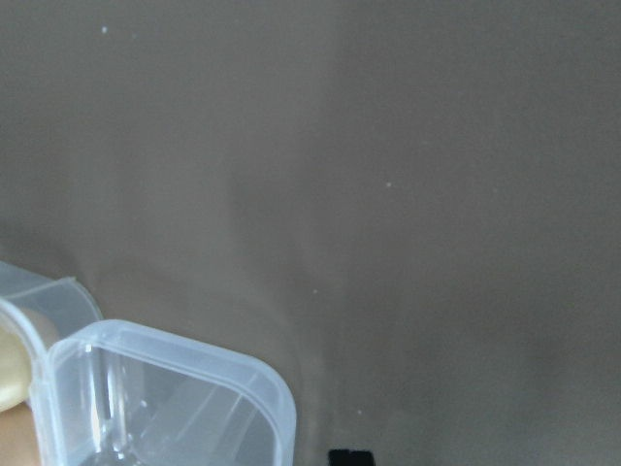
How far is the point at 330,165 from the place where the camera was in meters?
0.14

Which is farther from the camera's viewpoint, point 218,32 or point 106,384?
point 106,384

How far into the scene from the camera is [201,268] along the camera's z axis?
177 mm

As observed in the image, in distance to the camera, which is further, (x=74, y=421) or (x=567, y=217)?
(x=74, y=421)

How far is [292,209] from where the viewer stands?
0.15 metres

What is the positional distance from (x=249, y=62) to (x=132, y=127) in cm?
5.7

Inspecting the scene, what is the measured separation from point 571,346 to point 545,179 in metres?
0.05

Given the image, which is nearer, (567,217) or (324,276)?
(567,217)

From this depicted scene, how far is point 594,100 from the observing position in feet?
0.36

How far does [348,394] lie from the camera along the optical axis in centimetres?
16.5

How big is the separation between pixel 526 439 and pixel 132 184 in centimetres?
16.8

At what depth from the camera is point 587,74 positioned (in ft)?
0.36

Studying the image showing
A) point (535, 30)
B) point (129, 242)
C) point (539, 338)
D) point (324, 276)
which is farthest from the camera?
point (129, 242)

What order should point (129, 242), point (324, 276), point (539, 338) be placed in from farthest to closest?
point (129, 242), point (324, 276), point (539, 338)

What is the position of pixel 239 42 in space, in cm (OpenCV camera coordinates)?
(-2.3, -6.1, 14.4)

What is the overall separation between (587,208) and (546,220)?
10 mm

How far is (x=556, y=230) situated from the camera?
0.12 metres

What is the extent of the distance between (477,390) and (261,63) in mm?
126

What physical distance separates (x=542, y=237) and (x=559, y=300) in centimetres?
1.9

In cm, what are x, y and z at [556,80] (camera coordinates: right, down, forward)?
(6.2, -3.8, 11.3)

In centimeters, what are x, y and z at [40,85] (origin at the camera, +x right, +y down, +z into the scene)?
(-11.2, -6.0, 18.5)

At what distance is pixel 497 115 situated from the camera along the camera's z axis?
120 millimetres

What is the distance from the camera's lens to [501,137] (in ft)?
0.40
